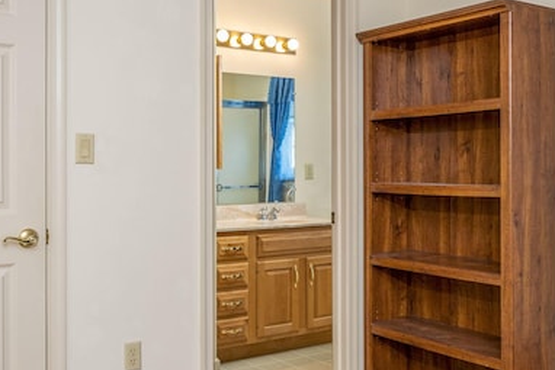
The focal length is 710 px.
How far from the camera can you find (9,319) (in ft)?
8.47

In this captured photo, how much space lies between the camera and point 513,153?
2.67 metres

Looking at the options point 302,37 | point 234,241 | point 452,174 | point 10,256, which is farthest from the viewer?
point 302,37

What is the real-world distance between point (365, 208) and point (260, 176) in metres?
1.79

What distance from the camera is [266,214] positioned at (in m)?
5.07

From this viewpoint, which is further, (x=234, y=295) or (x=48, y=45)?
(x=234, y=295)

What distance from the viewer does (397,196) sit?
3.48m

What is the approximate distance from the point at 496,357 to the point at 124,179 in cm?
161

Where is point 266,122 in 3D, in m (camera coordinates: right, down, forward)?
(-0.08, -0.45, 5.14)

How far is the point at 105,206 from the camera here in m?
2.74

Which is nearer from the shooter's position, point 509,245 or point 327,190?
point 509,245

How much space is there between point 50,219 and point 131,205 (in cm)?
31

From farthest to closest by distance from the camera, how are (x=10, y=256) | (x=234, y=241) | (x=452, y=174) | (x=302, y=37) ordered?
(x=302, y=37) → (x=234, y=241) → (x=452, y=174) → (x=10, y=256)

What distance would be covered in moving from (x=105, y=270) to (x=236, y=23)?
8.87ft

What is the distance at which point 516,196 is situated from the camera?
8.81ft

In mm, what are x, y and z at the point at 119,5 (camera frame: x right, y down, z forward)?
(-595, -684, 2751)

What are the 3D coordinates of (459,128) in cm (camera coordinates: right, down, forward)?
(84, -26, 322)

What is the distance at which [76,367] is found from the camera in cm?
269

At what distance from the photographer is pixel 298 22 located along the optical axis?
5.28 meters

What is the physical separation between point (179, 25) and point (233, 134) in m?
2.14

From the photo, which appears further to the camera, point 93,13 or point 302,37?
point 302,37

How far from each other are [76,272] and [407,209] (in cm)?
162

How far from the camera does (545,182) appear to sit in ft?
9.10
